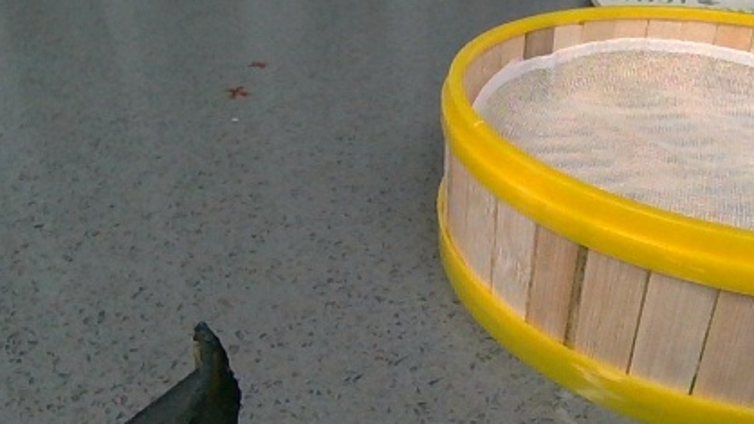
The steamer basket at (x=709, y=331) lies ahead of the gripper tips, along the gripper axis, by 7.1 cm.
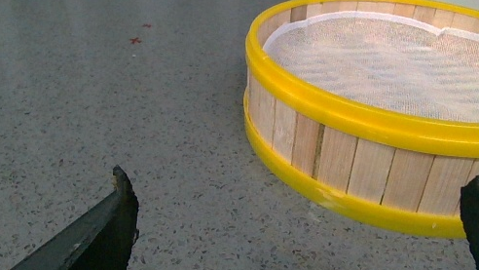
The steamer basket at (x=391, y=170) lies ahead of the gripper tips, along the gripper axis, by 7.0 cm.
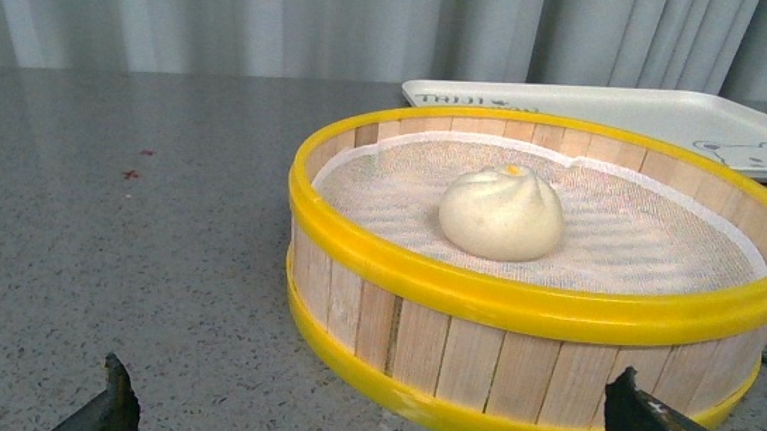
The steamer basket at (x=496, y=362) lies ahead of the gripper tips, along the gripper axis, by 7.0 cm.
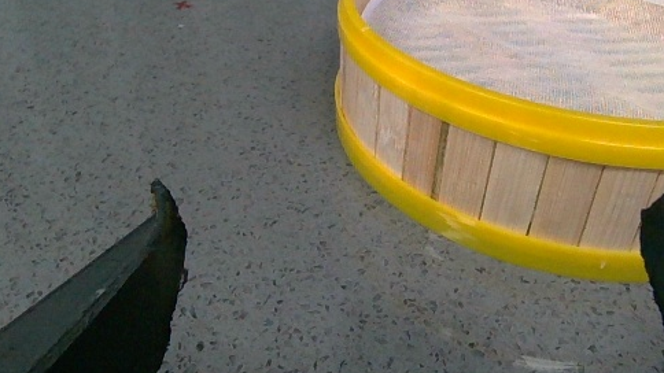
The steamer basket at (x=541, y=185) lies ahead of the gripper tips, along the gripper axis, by 7.1 cm.
